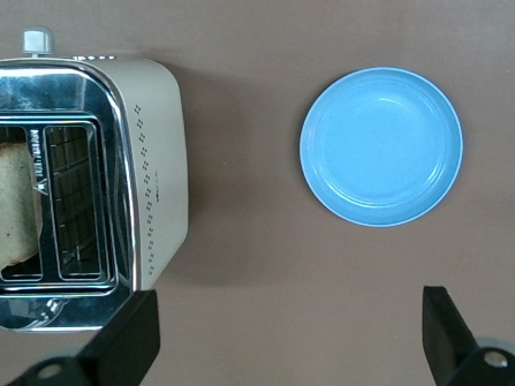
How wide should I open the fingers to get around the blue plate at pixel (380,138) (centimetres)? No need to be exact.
20 centimetres

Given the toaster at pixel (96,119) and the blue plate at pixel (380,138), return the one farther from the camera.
The blue plate

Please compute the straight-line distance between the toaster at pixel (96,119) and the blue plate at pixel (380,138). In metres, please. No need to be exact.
0.32 metres

